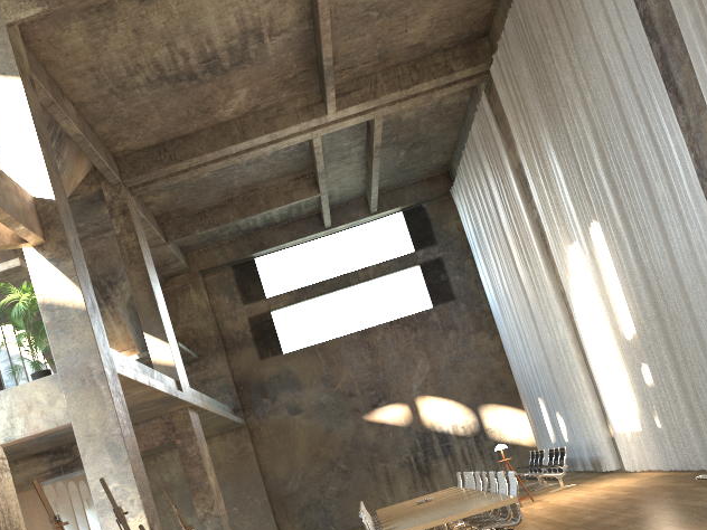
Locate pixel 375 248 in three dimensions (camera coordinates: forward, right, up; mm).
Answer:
(58761, 1242, 899)

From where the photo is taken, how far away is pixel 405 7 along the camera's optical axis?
61.4ft

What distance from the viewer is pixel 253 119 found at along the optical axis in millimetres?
21006

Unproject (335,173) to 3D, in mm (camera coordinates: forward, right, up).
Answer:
(26904, -520, 2406)

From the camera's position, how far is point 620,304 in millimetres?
16960

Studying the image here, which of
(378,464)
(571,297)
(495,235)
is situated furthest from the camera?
(378,464)

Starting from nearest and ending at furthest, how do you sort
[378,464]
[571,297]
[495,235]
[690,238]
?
[690,238] → [571,297] → [495,235] → [378,464]

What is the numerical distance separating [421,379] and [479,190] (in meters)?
6.41

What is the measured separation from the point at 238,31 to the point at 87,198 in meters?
5.73

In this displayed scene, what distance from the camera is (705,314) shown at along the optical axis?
1355 centimetres

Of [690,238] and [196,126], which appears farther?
[196,126]

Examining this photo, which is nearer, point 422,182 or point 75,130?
point 75,130

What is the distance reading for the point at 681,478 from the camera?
15.8m

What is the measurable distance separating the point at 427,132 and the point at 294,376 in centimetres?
825

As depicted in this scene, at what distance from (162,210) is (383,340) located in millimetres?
8109

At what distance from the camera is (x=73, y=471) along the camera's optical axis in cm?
1949

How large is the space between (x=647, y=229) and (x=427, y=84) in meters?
7.63

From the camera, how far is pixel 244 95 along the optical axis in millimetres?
20043

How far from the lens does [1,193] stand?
38.0 feet

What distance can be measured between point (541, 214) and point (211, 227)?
941 cm

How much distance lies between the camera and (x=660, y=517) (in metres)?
11.9

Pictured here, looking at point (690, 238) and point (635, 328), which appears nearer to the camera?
point (690, 238)

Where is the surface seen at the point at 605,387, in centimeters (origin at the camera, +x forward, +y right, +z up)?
(1920, 483, -237)
